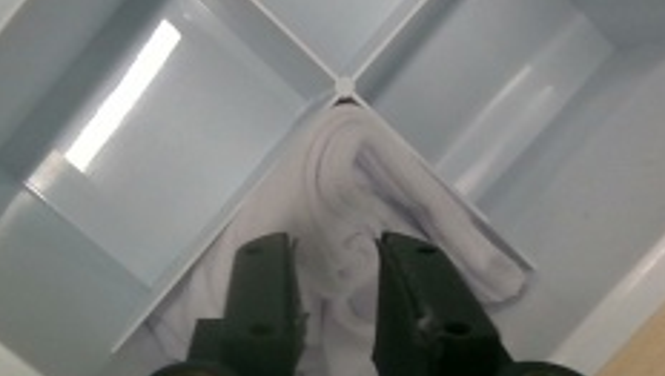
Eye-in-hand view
### What's the distance to the spot at (159,33) from the camera position? Round it. Reply in plain English.
Looks like 18 centimetres.

### What's the distance to the spot at (597,64) from the camera position? Round it. Reply in plain English.
Looks like 20 centimetres.

### What's the distance to the spot at (288,33) from the camera position? Round it. Reply in plain English.
Looks like 13 centimetres.

### What's the distance to the spot at (654,374) from the camera position? Round it. Reply in plain English.
Looks like 21 centimetres.

### What's the distance to the spot at (127,55) from the camera position? Round it. Reply in plain English.
Looks like 18 centimetres.

### What's the distance to the spot at (70,12) from the camera position? Round it. Reply in plain English.
Looks like 15 centimetres.

### Compute the depth of the spot at (606,12) in camera coordinates. Round it. Reply in plain English.
Approximately 18 centimetres.

### Please determine how far apart the spot at (159,33) and the spot at (606,12) are. Round it. Reply in plain English.
The distance is about 13 centimetres.

